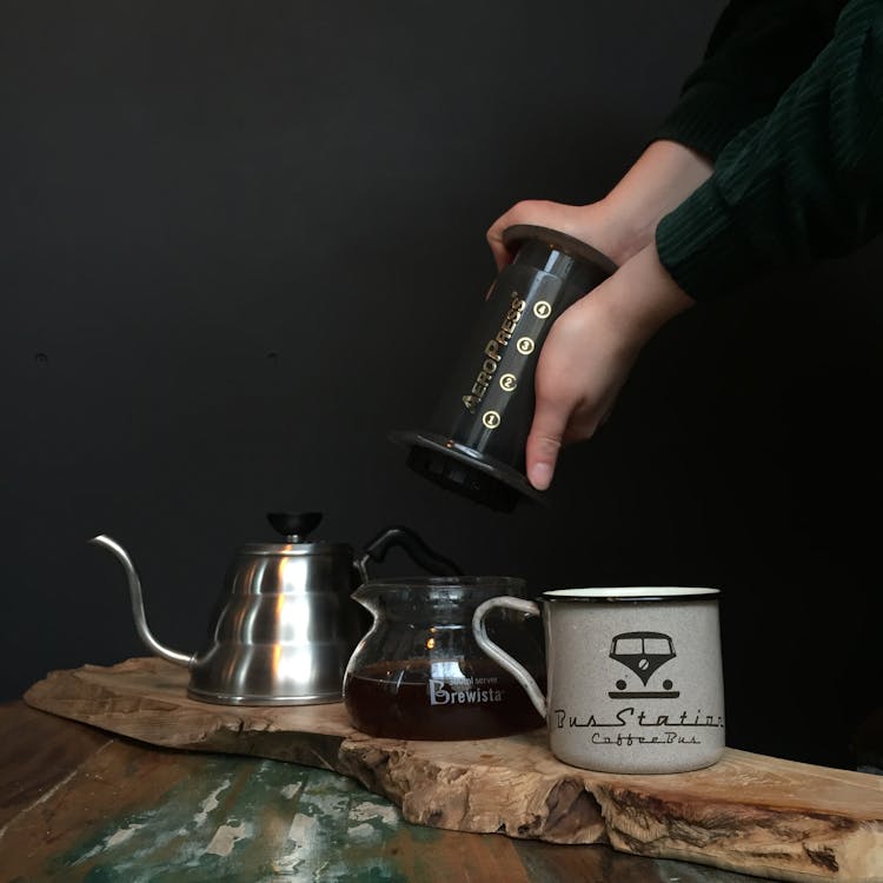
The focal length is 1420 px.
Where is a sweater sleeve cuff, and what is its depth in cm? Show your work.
Position in the image: (704, 246)
Opposite edges: (686, 199), (723, 293)
Size in pixels = √((723 - 686)² + (293 - 199)²) = 101 px
True size ≈ 5.8 cm
Distance = focal length · true size / size in pixels = 1420 · 5.8 / 101 = 81.5 cm
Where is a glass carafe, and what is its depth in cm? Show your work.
Position in the image: (440, 661)
Opposite edges: (351, 658), (544, 668)
Size in pixels = √((544 - 351)² + (668 - 658)²) = 193 px
True size ≈ 11.2 cm
Distance = focal length · true size / size in pixels = 1420 · 11.2 / 193 = 82.4 cm
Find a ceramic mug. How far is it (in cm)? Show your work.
Position in the image: (625, 676)
Opposite edges: (477, 608), (722, 721)
Size in pixels = √((722 - 477)² + (721 - 608)²) = 270 px
True size ≈ 13.9 cm
Distance = focal length · true size / size in pixels = 1420 · 13.9 / 270 = 73.1 cm
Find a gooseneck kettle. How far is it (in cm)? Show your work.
Position in the image: (280, 615)
Opposite edges: (153, 654), (439, 555)
Size in pixels = √((439 - 153)² + (654 - 555)²) = 303 px
True size ≈ 20.2 cm
Distance = focal length · true size / size in pixels = 1420 · 20.2 / 303 = 94.7 cm
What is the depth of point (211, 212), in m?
1.25
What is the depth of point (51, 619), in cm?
119.5
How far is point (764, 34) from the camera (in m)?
0.98
